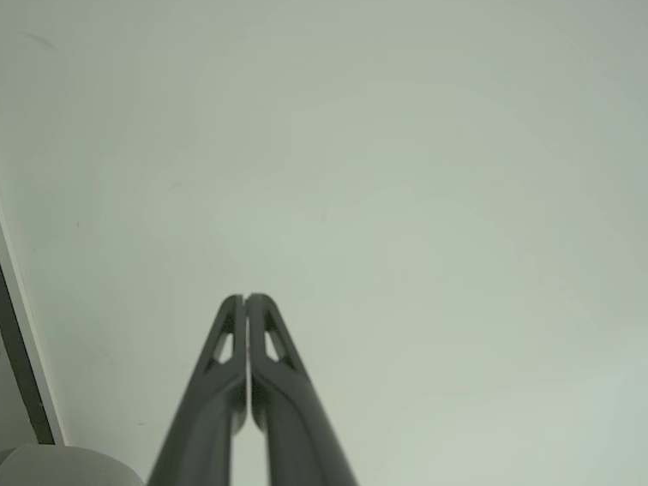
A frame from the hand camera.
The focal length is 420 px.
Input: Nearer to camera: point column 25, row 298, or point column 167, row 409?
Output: Between point column 25, row 298 and point column 167, row 409, the one closer to the camera is point column 25, row 298.
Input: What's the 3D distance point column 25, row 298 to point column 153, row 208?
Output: From point column 25, row 298 to point column 153, row 208 it is 12.8 in.
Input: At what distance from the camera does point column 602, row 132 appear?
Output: Point column 602, row 132 lies at roughly 29.1 in from the camera.
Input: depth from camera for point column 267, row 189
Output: The camera's distance to point column 267, row 189 comes out to 27.0 in.
